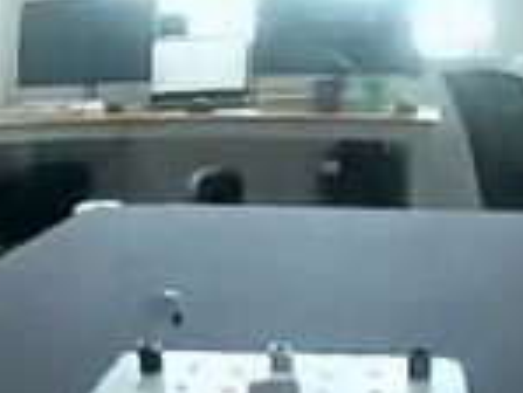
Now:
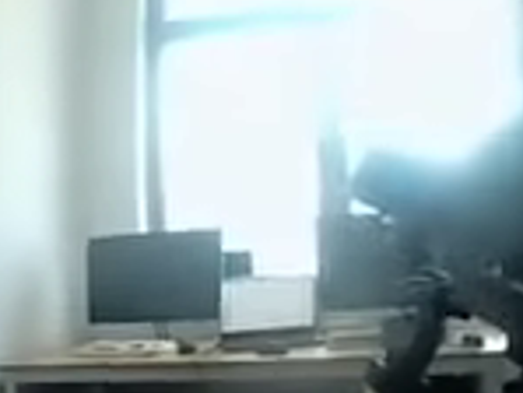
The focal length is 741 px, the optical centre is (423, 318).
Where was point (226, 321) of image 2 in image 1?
[156, 81]
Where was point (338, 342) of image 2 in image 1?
[267, 103]
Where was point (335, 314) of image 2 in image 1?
[267, 77]
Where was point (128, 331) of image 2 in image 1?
[56, 92]
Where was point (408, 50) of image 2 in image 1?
out of view
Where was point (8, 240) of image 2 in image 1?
out of view
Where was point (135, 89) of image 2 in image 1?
out of view
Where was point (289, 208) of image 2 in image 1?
out of view
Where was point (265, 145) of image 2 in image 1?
out of view
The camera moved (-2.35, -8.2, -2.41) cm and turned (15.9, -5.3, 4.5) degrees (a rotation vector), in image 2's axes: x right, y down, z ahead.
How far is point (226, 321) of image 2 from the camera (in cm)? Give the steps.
Match in image 1: (156, 81)
Lens distortion: too large to triangulate
Depth by eye ≈ 261.4 cm
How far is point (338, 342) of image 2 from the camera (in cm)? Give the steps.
Match in image 1: (267, 103)
Lens distortion: too large to triangulate
Depth by eye ≈ 235.5 cm
